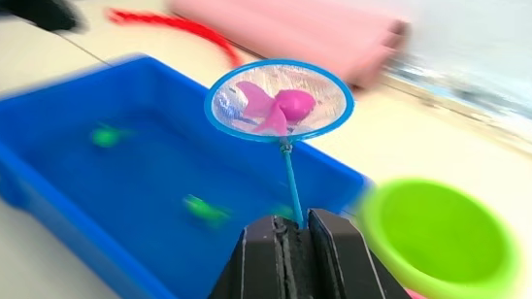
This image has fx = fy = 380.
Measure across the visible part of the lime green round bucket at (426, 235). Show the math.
Physical size ~ 12.0 cm
Opposite edges: (363, 201), (512, 282)
Apparent size = sqrt((512 - 363)**2 + (282 - 201)**2) = 170 px
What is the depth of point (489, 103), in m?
0.616
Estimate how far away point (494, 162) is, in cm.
50.4
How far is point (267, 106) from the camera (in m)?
0.194
